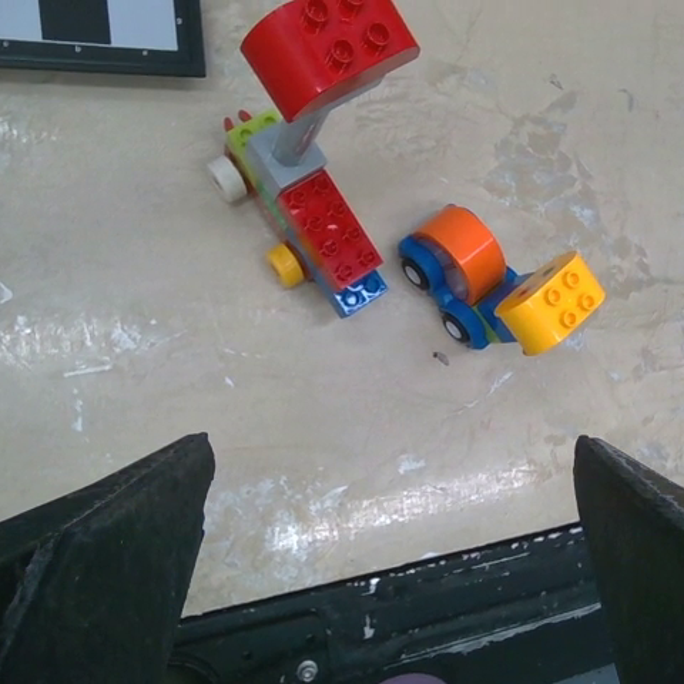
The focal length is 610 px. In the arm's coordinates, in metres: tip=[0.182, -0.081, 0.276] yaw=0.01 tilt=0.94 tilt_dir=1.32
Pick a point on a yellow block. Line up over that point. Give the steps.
Yellow block: at (556, 298)
Where the gripper would land: (274, 404)
Offset right in the picture ≈ 0.140 m
Offset up in the picture ≈ 0.062 m
Picture right, in the arm's axes = (cos(yaw), sin(yaw)) = (cos(0.01), sin(0.01)) = (1.000, 0.010)
Picture up, in the arm's axes = (-sin(yaw), cos(yaw)) = (-0.010, 1.000)
Move = offset right * picture right + offset up * picture up = 0.140 * (1.000, 0.010) + 0.062 * (-0.010, 1.000) = (0.139, 0.063) m
New position = tip + move = (0.182, -0.081) + (0.139, 0.063) = (0.321, -0.018) m
Length of the move = sqrt(0.139^2 + 0.063^2) = 0.153 m
Lined up before moving (within 0.02 m)? 0.153 >= 0.02, so no
